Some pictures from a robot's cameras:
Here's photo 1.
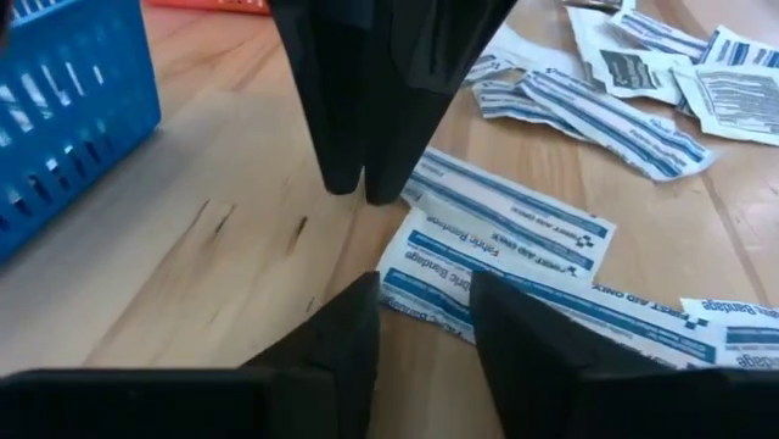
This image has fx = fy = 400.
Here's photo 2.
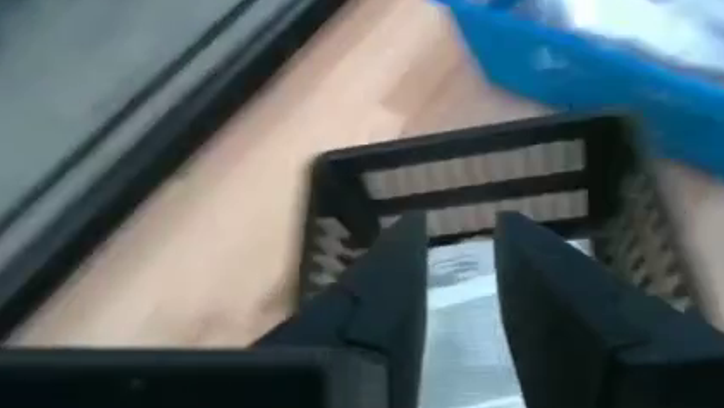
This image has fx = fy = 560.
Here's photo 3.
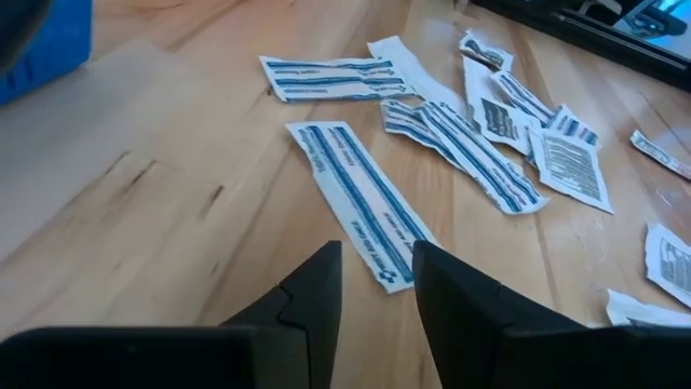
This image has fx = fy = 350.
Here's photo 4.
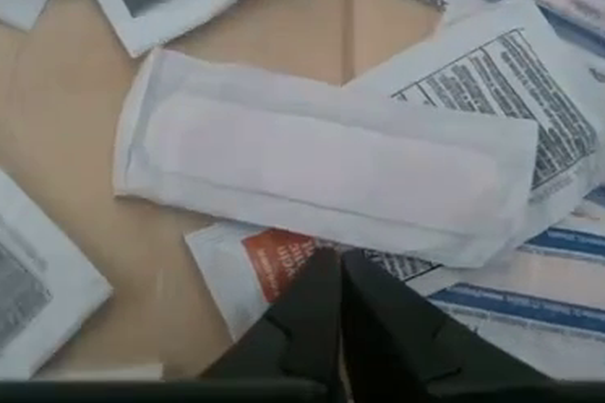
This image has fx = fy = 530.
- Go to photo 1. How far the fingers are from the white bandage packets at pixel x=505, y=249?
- The fingertips are 1.2 in from the white bandage packets at pixel x=505, y=249.
